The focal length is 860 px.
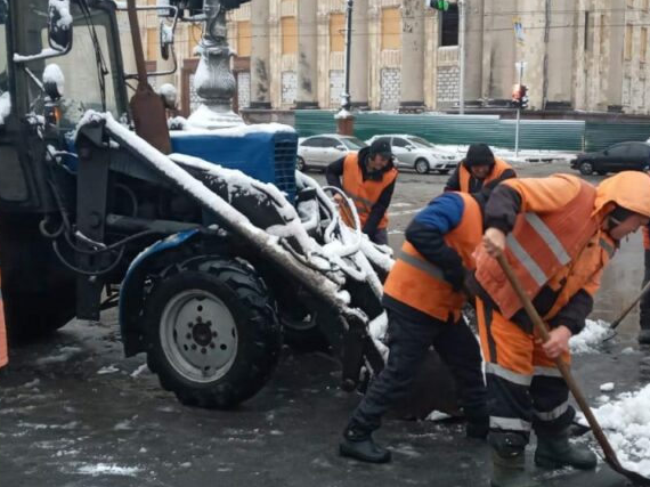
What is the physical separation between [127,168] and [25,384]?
1.65 metres

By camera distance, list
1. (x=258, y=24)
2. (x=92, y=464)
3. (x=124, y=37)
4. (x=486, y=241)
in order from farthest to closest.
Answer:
1. (x=258, y=24)
2. (x=124, y=37)
3. (x=92, y=464)
4. (x=486, y=241)

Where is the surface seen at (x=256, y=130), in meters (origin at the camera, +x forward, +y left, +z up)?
(6.12, 0.49, 0.80)

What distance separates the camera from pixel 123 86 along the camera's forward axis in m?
6.71

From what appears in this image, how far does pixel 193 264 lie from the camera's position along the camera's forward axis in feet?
17.7

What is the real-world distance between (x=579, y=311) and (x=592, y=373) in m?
2.26

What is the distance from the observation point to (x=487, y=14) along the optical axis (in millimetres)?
35454

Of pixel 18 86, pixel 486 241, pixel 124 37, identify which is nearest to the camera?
pixel 486 241

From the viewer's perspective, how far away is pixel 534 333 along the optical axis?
4.13m

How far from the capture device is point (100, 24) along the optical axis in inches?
257

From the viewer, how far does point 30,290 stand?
662 cm

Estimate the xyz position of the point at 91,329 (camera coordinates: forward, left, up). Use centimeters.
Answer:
(767, 201, -73)

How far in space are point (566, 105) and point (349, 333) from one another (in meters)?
34.0

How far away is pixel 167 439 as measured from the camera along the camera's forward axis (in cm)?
500

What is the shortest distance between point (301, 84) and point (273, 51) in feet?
8.88

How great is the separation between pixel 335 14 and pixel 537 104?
10593 millimetres

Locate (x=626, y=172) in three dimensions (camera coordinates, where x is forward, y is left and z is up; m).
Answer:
(4.11, -1.48, 0.35)

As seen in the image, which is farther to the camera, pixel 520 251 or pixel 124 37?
pixel 124 37

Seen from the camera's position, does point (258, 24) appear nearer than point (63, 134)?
No

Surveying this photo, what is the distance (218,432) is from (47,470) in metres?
0.95

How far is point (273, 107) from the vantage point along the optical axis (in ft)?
142

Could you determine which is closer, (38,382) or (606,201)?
(606,201)

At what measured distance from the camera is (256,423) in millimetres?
5247
